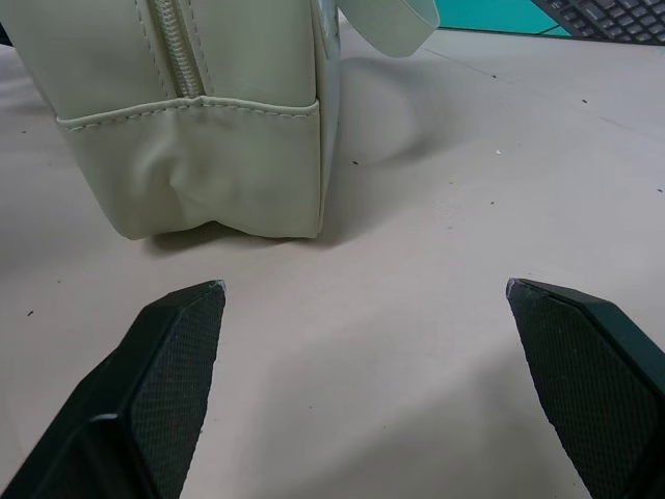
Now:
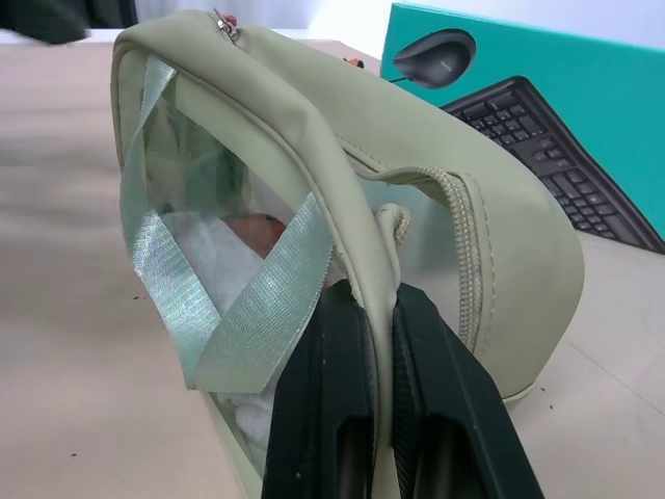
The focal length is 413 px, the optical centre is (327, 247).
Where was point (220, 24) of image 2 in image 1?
out of view
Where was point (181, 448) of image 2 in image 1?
[299, 280]
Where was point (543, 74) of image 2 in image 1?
out of view
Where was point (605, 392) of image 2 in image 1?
out of view
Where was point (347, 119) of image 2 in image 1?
out of view
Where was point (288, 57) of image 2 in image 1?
out of view
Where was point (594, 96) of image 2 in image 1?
out of view
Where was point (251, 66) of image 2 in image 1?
out of view
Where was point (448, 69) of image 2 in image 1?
out of view
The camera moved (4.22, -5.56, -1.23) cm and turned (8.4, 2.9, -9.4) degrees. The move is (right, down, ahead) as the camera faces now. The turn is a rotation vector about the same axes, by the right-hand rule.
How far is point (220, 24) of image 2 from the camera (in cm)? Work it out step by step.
Same point in image 1: out of view, so can't triangulate
Depth ≈ 15.7 cm
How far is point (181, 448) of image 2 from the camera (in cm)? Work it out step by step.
Same point in image 1: (299, 280)
Lens distortion: small
Without the rotation = (299, 280) rotated by (-8.4, -2.9, 9.4) degrees = (267, 335)
Shift in y = 335 − 448 = -113 px
Pixels from centre = 335 − 247 = 88 px
Depth = (focal length × move down − pixels from centre × move ahead) ÷ shift = (413 × (-5.56) − 88 × (-1.23)) ÷ (-113) = (-2296.28 − (-108.24)) ÷ (-113) = -2188.04 ÷ (-113) = 19.4 cm
